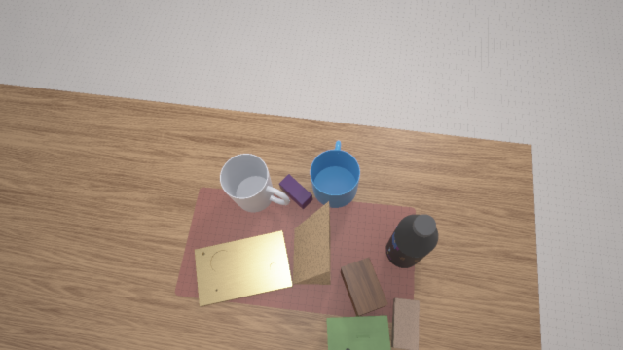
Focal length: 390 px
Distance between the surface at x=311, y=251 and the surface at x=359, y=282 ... 3.7 inches
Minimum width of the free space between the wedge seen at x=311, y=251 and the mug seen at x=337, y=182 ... 1.6 inches
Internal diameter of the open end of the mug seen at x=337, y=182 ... 3.4 inches
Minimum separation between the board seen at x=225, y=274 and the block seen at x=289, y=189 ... 2.2 inches
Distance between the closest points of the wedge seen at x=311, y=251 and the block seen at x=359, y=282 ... 0.7 inches
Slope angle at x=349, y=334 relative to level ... 0°
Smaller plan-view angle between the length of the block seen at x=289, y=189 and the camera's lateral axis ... 44°
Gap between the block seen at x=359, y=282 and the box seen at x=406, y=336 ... 0.6 inches
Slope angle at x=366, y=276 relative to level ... 0°
